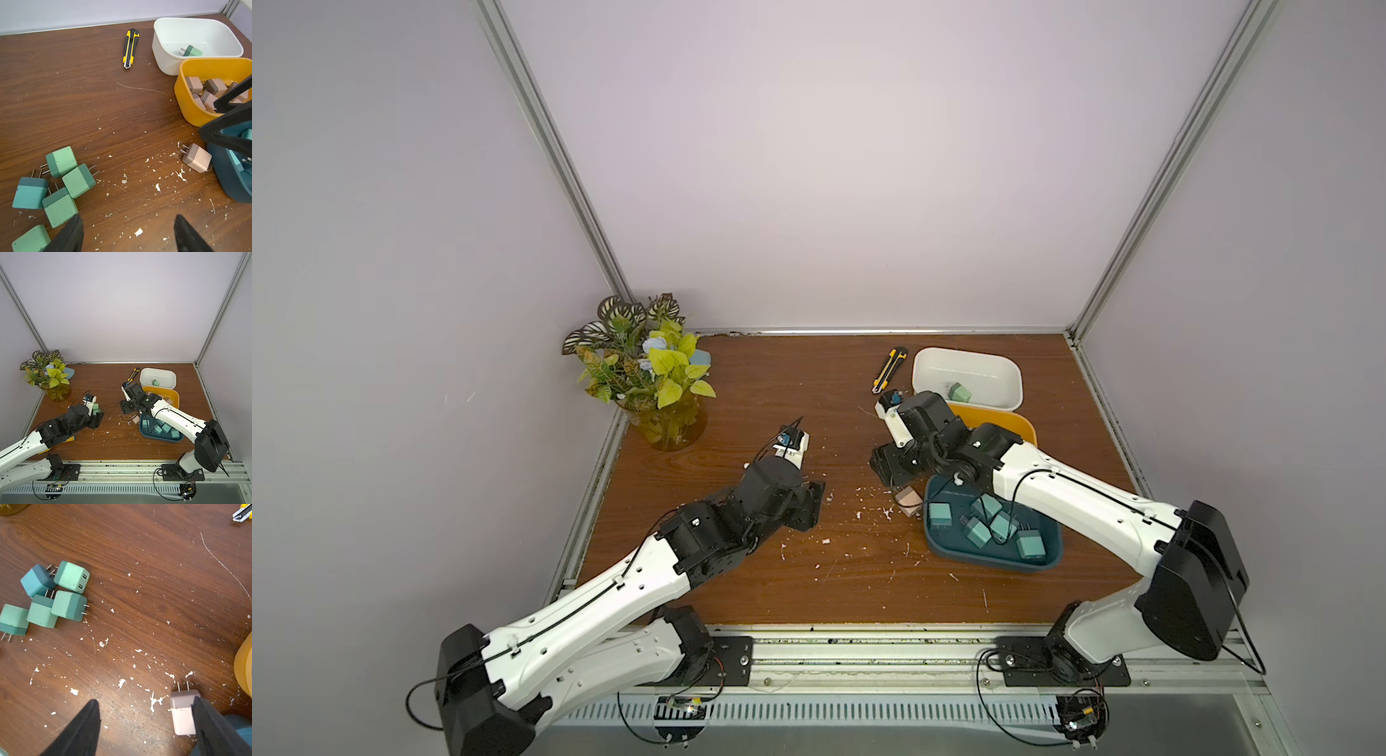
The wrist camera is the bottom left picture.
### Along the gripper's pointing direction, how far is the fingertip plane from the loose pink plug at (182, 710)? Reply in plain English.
In the pointing direction, the distance still to close between the jaws and the loose pink plug at (182, 710) is 7 cm.

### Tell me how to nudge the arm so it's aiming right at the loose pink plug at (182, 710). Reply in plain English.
Aligning the claw with the loose pink plug at (182, 710) in the tool frame takes 5 cm right and 10 cm down.

